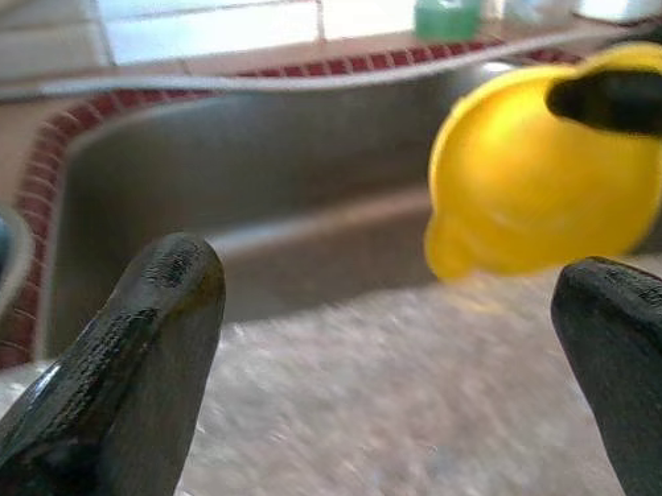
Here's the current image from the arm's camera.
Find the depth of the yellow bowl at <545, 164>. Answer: Roughly 27.4 centimetres.
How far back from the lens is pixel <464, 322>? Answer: About 14.5 centimetres from the camera.
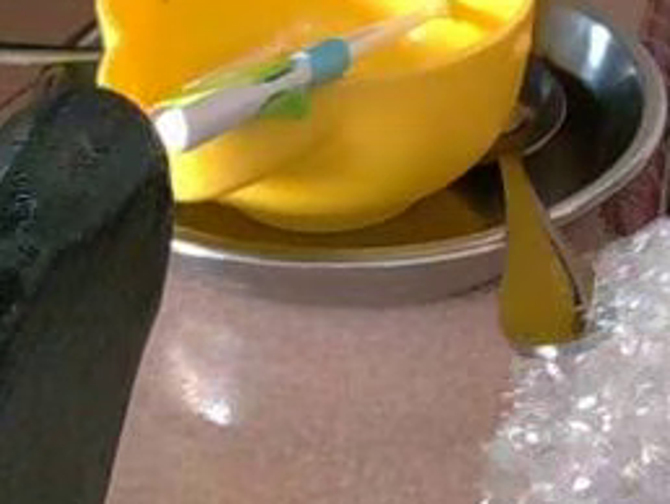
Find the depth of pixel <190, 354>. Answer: Roughly 23.9 centimetres.
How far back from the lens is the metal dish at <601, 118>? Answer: About 27.8 centimetres from the camera.
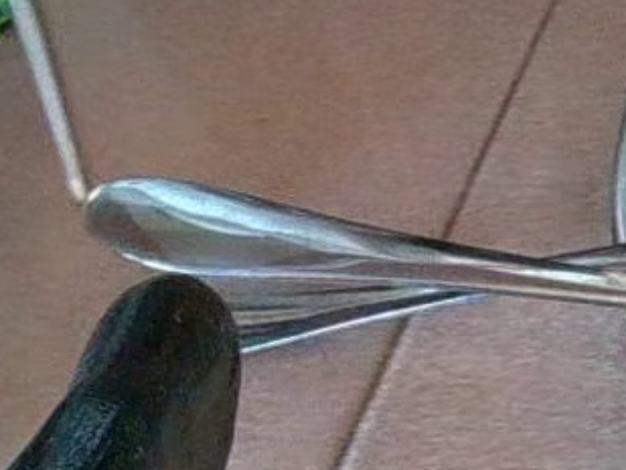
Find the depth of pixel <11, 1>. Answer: Roughly 30.2 centimetres.
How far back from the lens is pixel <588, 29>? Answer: About 20.5 centimetres from the camera.
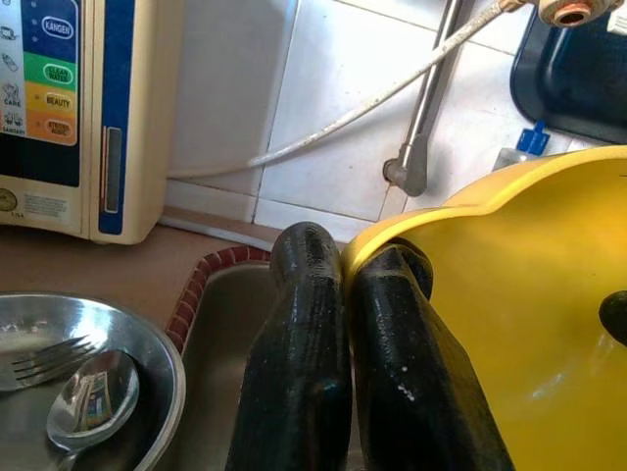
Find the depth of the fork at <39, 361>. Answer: Roughly 21.0 centimetres.
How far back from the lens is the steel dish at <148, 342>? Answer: About 22.9 centimetres from the camera.
